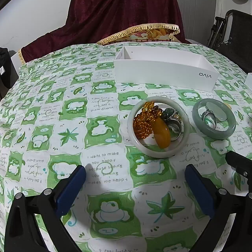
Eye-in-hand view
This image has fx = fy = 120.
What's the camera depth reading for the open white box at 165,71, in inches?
6.9 inches.

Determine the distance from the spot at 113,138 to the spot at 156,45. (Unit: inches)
16.1 inches.

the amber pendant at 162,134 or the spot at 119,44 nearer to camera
The amber pendant at 162,134.

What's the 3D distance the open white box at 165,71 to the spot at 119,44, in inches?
12.6 inches.

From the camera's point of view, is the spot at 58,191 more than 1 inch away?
Yes.

